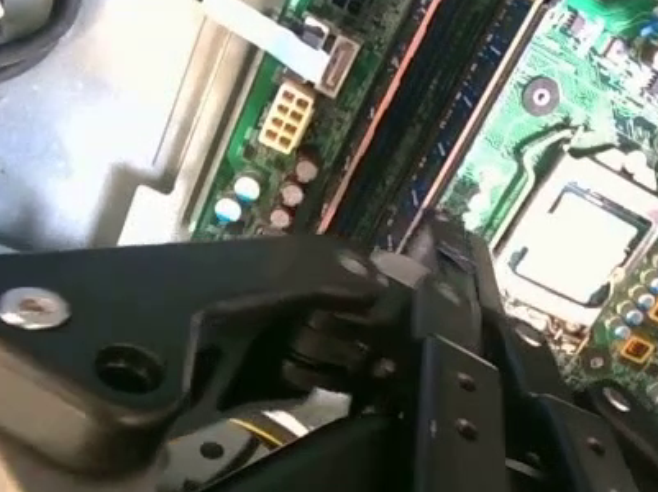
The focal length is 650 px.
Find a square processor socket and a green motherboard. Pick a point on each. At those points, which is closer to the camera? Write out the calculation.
Square processor socket: pixel (588, 222), depth ≈ 21.8 cm
Green motherboard: pixel (504, 61), depth ≈ 16.7 cm
Depths: 16.7 < 21.8
Answer: green motherboard
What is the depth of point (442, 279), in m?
0.132
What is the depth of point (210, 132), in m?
0.211
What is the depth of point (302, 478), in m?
0.073
